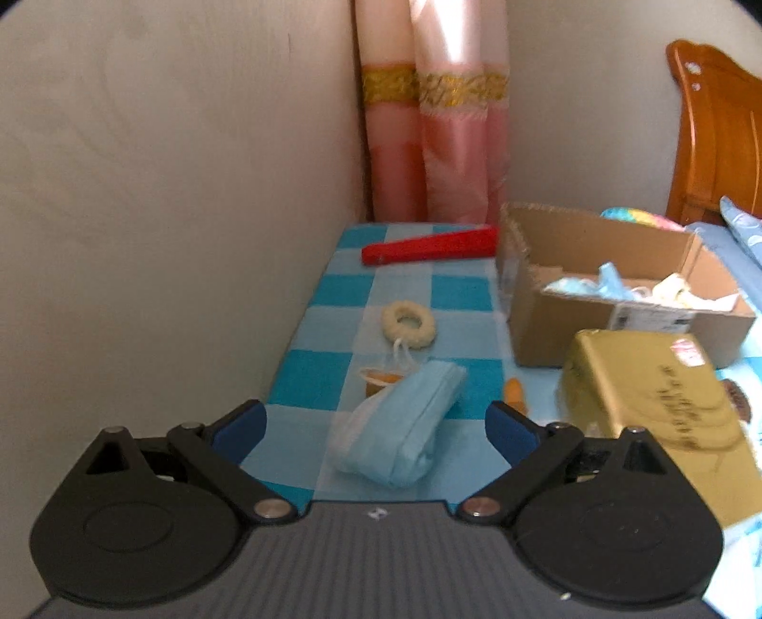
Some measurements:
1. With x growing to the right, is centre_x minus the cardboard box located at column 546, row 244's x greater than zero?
no
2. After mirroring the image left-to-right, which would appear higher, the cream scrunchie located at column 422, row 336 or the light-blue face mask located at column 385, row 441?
the cream scrunchie
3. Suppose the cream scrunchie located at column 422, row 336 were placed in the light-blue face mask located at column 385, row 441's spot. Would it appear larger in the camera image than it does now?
yes
